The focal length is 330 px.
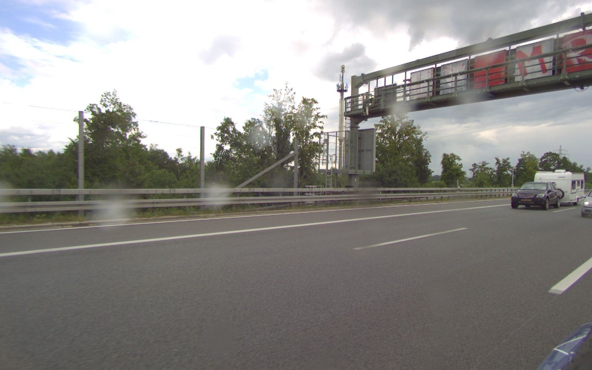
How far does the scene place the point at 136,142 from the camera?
37387 millimetres

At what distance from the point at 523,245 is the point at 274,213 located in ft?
32.6

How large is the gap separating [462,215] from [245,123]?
29.5 m

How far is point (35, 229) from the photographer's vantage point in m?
10.1

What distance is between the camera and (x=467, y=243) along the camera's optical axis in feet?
27.1

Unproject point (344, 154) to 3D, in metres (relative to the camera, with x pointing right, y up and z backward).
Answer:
(3.69, 2.26, -25.31)

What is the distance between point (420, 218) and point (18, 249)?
43.2 ft

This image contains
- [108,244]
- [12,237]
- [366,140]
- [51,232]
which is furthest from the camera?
[366,140]

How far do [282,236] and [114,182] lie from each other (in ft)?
75.7

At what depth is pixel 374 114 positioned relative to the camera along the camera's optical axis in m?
22.6

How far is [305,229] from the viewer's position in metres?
10.5

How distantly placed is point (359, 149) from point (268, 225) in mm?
14411

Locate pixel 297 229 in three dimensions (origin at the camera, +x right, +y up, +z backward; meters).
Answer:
(0.06, -1.35, -10.63)

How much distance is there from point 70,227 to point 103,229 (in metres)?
1.31

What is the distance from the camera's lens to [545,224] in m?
12.4

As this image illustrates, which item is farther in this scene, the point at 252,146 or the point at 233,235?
the point at 252,146

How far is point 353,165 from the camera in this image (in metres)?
23.6

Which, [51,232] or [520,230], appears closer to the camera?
[51,232]

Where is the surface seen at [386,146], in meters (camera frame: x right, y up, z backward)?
(13.47, 5.47, -49.69)

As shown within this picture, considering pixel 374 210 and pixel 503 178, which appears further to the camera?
pixel 503 178

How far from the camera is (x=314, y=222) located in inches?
481

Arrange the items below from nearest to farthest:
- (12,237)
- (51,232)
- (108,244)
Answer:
(108,244) → (12,237) → (51,232)

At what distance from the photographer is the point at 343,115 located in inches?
931
